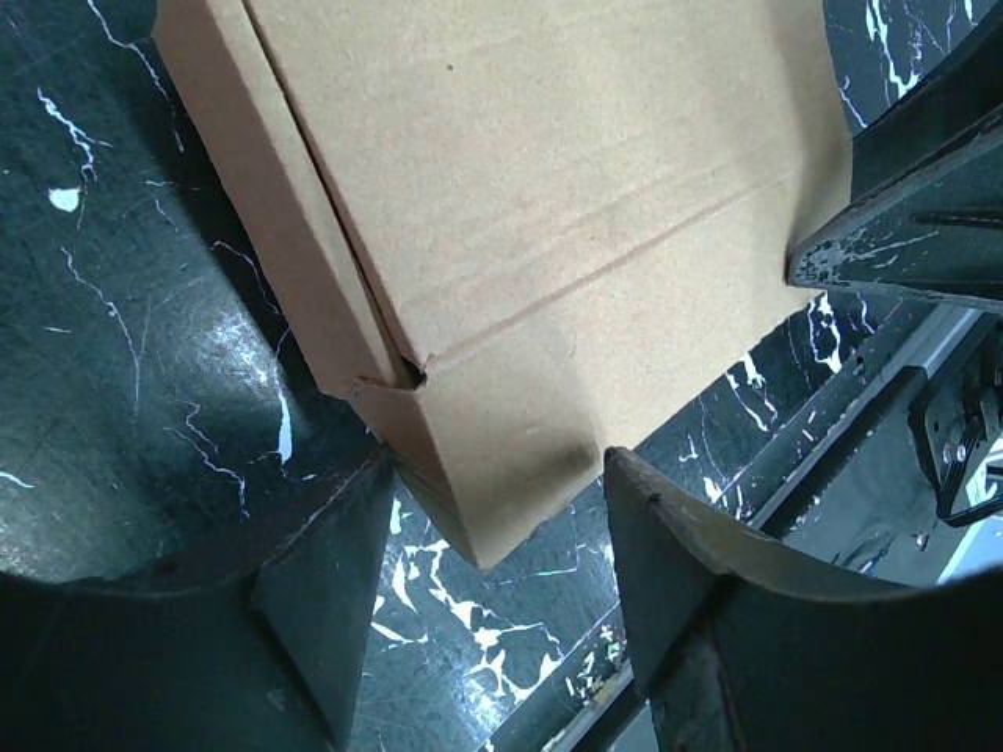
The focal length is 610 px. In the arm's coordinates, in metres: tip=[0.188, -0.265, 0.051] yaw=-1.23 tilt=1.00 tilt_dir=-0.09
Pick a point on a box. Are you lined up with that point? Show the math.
Box: pixel (524, 212)
Where the gripper would land if lowered vertically: (495, 460)
Offset right in the picture ≈ -0.006 m (measured in the arm's xy plane; from this camera angle, the point appears right of the landing spot)
Offset up in the picture ≈ 0.055 m
Picture right, in the arm's axes = (cos(yaw), sin(yaw)) = (cos(-1.23), sin(-1.23)) = (0.334, -0.942)
Picture up, in the arm's axes = (-sin(yaw), cos(yaw)) = (0.942, 0.334)
Move = offset right × picture right + offset up × picture up = -0.006 × (0.334, -0.942) + 0.055 × (0.942, 0.334) = (0.050, 0.024) m
Target = tip + move = (0.188, -0.265) + (0.050, 0.024) = (0.238, -0.241) m
Distance to move = √(0.050² + 0.024²) = 0.055 m
Lined up (within 0.02 m)? 0.055 ≥ 0.02, so no
